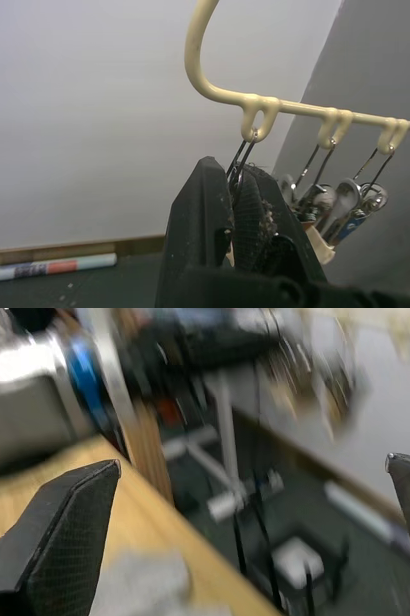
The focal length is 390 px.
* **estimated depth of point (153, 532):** 0.461 m
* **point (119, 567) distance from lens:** 0.414 m
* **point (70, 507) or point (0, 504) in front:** point (70, 507)
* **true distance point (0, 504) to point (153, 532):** 0.240 m
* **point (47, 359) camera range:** 0.227 m
